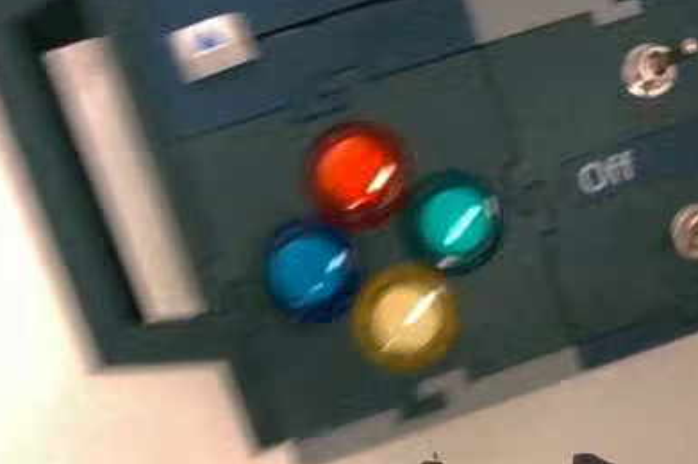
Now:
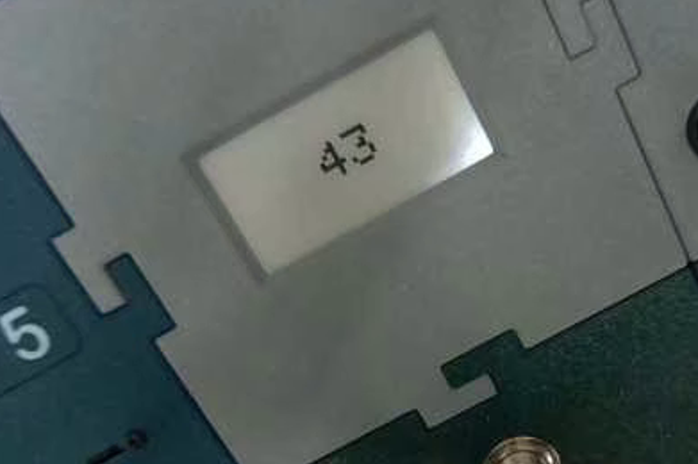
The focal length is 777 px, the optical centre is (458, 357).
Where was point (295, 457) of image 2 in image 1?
[508, 26]
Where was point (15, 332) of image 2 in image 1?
out of view
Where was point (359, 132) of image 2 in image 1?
out of view
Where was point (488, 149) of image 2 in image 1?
out of view
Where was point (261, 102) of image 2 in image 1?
out of view
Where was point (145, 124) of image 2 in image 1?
out of view
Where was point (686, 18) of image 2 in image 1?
out of view
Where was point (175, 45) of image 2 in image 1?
out of view
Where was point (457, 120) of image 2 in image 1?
out of view
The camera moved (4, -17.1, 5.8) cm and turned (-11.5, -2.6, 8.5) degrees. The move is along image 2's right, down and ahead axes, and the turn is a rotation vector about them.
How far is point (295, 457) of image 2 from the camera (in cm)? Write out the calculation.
Same point in image 1: (508, 26)
Lens distortion: small
Without the rotation = (508, 26) rotated by (11.5, 2.6, -8.5) degrees = (483, -186)
Disparity in y = -186 - 457 = -643 px
Pixels from centre = -186 - 357 = -543 px
Depth = (focal length × move down - pixels from centre × move ahead) / disparity = (777 × (-17.1) - (-543) × 5.8) / (-643) = (-13286.7 - (-3149.4)) / (-643) = -10137.3 / (-643) = 15.8 cm
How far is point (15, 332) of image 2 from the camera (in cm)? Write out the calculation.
Same point in image 1: out of view, so can't triangulate
Depth ≈ 14.4 cm
